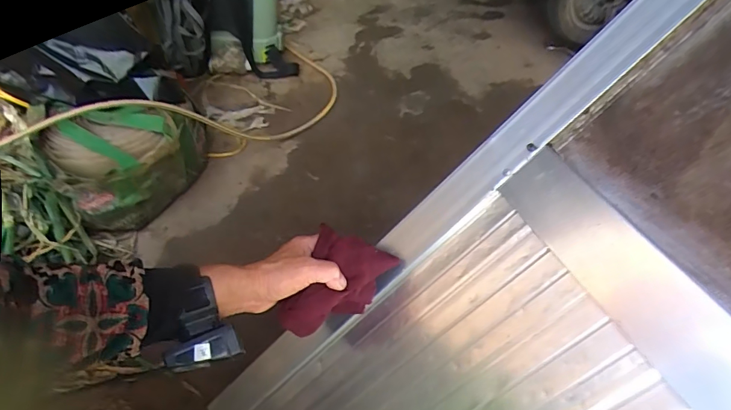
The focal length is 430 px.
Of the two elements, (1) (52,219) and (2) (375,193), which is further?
(2) (375,193)

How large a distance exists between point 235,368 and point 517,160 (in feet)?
1.671

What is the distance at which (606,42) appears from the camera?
0.431 meters

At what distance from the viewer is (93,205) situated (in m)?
0.744

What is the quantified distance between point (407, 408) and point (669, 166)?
1.096 feet

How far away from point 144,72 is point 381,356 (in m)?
0.678

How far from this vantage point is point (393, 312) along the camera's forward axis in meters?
0.487

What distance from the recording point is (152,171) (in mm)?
771

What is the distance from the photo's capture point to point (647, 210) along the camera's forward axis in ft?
1.248

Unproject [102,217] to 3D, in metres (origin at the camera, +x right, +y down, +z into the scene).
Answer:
(-0.470, 0.023, 0.775)

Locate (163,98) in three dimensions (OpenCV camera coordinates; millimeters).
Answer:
(-381, -201, 818)

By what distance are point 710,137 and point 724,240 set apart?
90mm

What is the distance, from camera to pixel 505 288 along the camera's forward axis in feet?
1.359

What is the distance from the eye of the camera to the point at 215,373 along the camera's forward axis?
668 mm

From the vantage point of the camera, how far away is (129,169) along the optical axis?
0.743 meters

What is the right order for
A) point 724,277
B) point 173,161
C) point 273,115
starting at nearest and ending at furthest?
point 724,277, point 173,161, point 273,115

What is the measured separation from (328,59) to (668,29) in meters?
1.045

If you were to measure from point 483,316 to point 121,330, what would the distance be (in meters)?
0.331

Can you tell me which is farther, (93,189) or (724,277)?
(93,189)

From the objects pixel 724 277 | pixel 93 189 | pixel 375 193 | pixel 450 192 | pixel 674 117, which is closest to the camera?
pixel 724 277

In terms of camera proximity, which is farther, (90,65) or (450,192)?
(90,65)

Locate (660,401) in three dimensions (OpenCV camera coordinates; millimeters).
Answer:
(212, 142, 311)

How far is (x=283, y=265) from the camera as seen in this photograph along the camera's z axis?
447mm
